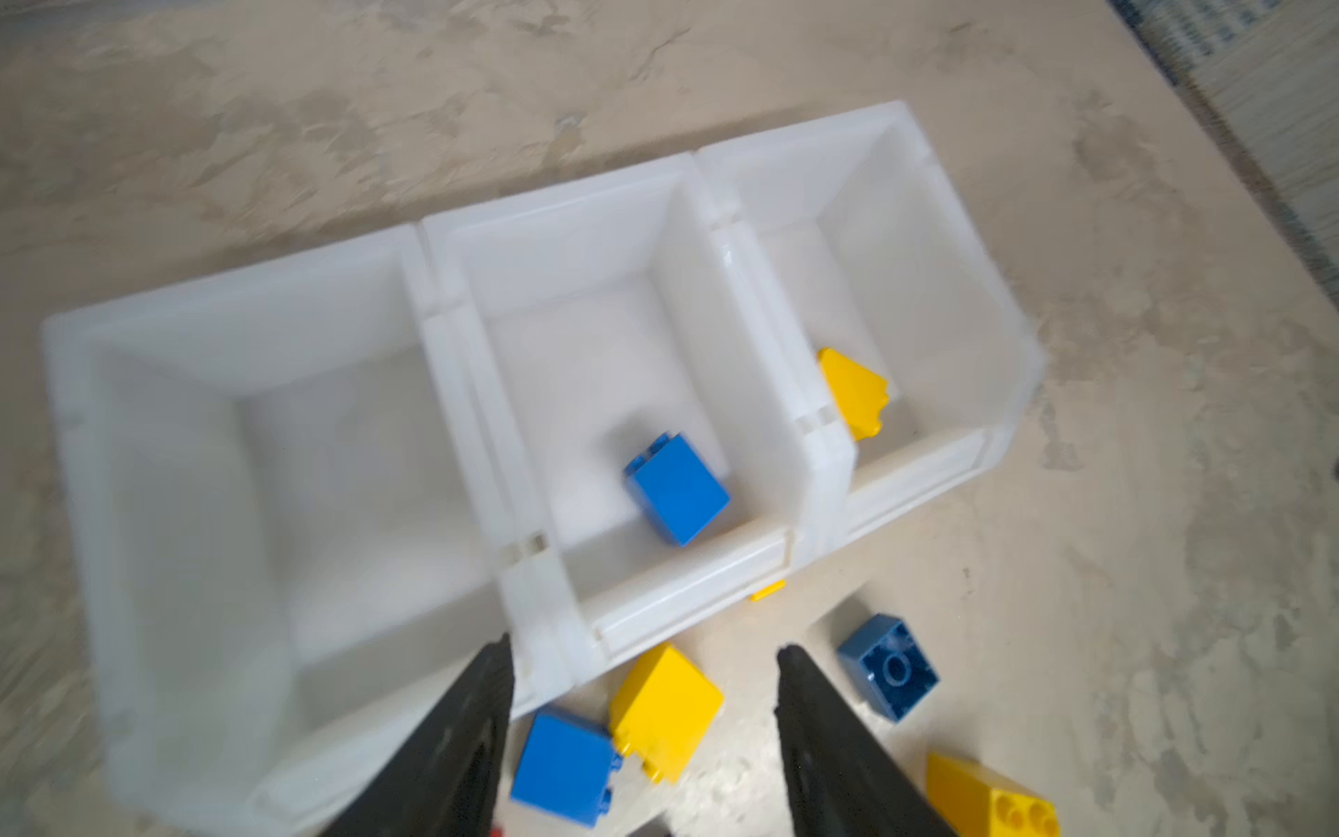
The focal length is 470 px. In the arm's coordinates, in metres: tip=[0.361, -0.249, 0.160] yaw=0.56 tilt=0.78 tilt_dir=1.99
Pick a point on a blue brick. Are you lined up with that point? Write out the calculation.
Blue brick: pixel (886, 664)
Spot straight below the gripper: (607, 621)
Error right in the picture ≈ 0.137 m
Error up in the picture ≈ -0.024 m
Picture right, in the arm's axes = (cos(yaw), sin(yaw)) = (cos(0.56), sin(0.56)) = (0.847, 0.531)
Picture up, in the arm's axes = (-sin(yaw), cos(yaw)) = (-0.531, 0.847)
Move = error right * picture right + error up * picture up = 0.137 * (0.847, 0.531) + (-0.024) * (-0.531, 0.847) = (0.129, 0.052) m
Goal = tip + move = (0.361, -0.249) + (0.129, 0.052) = (0.490, -0.197) m
Distance to move = sqrt(0.129^2 + 0.052^2) = 0.139 m
Lined up (within 0.02 m)? 0.139 >= 0.02, so no
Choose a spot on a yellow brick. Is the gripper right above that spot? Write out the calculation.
Yellow brick: pixel (667, 702)
Spot straight below the gripper: (607, 621)
Error right in the picture ≈ 0.028 m
Error up in the picture ≈ -0.031 m
Picture right, in the arm's axes = (cos(yaw), sin(yaw)) = (cos(0.56), sin(0.56)) = (0.847, 0.531)
Picture up, in the arm's axes = (-sin(yaw), cos(yaw)) = (-0.531, 0.847)
Move = error right * picture right + error up * picture up = 0.028 * (0.847, 0.531) + (-0.031) * (-0.531, 0.847) = (0.040, -0.011) m
Goal = tip + move = (0.361, -0.249) + (0.040, -0.011) = (0.401, -0.260) m
Distance to move = sqrt(0.040^2 + (-0.011)^2) = 0.041 m
Lined up (within 0.02 m)? 0.041 >= 0.02, so no
